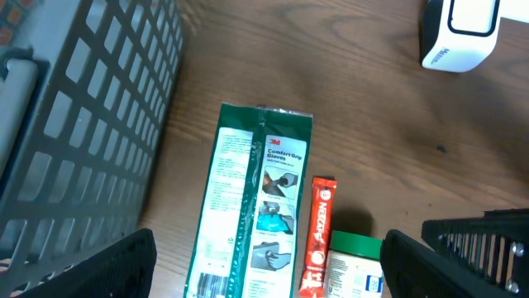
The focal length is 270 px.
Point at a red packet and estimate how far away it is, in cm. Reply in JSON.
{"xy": [324, 185], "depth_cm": 38.0}
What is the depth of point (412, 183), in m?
0.40
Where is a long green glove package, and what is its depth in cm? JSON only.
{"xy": [243, 257], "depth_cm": 34.3}
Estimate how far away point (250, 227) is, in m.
0.35
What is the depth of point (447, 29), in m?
0.39
